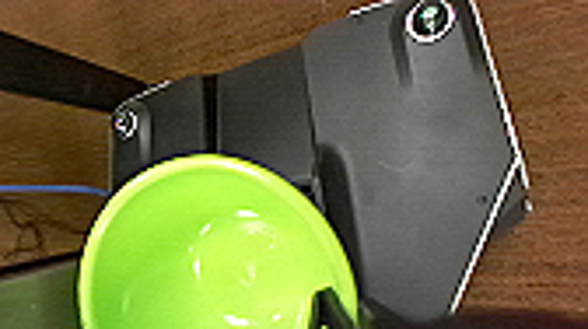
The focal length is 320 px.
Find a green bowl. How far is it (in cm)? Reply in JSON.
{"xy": [211, 250], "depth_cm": 16.5}
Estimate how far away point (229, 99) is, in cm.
57.0
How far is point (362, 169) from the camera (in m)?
0.406
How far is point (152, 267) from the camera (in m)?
0.156
